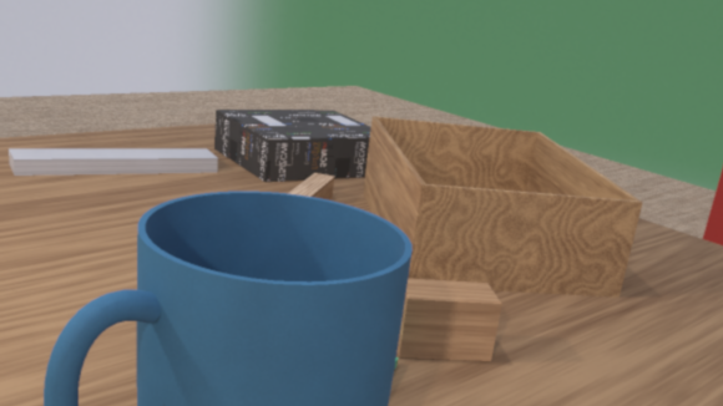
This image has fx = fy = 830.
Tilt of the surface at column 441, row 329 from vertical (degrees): 0
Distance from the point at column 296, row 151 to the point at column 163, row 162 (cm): 10.9
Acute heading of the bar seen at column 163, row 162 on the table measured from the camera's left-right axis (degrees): 27
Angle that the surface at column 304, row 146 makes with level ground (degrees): 90
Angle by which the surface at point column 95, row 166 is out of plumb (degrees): 0
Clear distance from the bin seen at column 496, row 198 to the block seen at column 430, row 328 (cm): 7.3
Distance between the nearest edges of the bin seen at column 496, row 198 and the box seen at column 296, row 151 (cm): 4.4
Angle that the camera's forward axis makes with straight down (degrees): 73
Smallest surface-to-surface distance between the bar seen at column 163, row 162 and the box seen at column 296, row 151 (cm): 2.6
